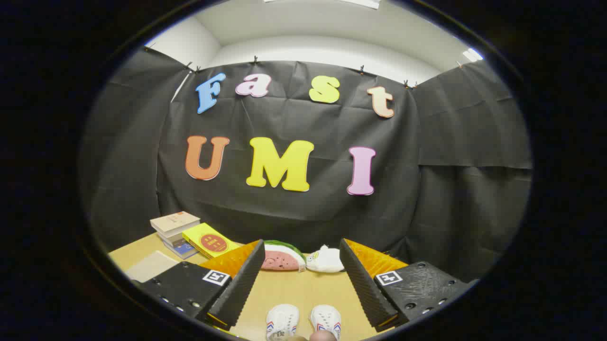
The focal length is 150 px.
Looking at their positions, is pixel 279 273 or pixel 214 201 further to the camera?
pixel 214 201

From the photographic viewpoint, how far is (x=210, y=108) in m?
0.79

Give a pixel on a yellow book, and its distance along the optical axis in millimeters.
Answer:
(208, 241), 510 millimeters

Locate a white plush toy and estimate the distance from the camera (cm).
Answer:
(325, 259), 51.7 cm

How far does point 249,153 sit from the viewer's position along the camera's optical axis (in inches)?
32.48

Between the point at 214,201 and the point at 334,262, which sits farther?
the point at 214,201

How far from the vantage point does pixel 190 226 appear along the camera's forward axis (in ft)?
1.82

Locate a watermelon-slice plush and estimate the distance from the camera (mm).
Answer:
(283,257), 514 mm

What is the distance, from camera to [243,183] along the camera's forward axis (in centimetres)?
81.2

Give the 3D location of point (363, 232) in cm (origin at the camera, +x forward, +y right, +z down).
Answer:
(83.3, 33.9, 41.9)

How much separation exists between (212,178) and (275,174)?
1.313ft

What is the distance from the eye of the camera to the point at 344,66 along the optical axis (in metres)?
0.82

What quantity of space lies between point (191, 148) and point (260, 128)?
516 mm

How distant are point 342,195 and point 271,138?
21.19 inches

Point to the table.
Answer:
(298, 289)

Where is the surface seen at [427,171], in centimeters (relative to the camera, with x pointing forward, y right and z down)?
(77.2, 78.7, -1.8)

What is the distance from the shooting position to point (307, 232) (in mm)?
813

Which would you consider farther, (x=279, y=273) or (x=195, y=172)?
(x=195, y=172)

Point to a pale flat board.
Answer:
[151, 264]

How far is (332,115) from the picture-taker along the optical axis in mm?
838

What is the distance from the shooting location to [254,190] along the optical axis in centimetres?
81.4

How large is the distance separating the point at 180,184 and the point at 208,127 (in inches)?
18.80
